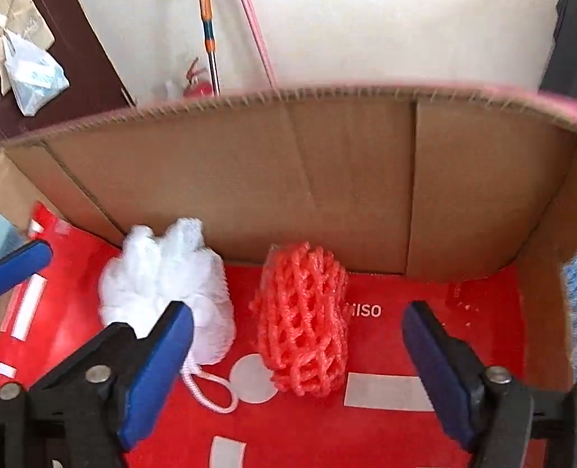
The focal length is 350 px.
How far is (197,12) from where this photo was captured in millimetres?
1040

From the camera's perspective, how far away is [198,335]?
18.7cm

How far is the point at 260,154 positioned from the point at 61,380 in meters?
0.122

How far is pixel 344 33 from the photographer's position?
1.017 m

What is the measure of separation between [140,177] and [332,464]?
0.647 feet

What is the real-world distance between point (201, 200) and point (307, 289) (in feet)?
0.248

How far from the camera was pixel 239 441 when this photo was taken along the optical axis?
0.589ft

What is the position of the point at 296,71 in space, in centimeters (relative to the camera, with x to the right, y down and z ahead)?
(2.6, -61.4, 119.8)

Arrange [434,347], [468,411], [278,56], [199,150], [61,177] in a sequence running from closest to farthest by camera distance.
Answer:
[468,411]
[434,347]
[199,150]
[61,177]
[278,56]

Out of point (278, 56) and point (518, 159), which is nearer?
point (518, 159)

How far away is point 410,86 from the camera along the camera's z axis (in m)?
0.101

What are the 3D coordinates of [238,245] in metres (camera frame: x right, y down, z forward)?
(-0.032, 0.008, 0.220)

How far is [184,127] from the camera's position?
5.53 inches

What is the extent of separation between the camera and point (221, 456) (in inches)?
6.88

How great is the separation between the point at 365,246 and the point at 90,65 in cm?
153.4

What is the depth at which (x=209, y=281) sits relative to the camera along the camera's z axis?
19.7 cm

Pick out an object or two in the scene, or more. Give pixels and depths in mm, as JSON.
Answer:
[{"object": "pouf", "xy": [168, 281], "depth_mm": 185}]

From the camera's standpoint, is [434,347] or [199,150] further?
[199,150]
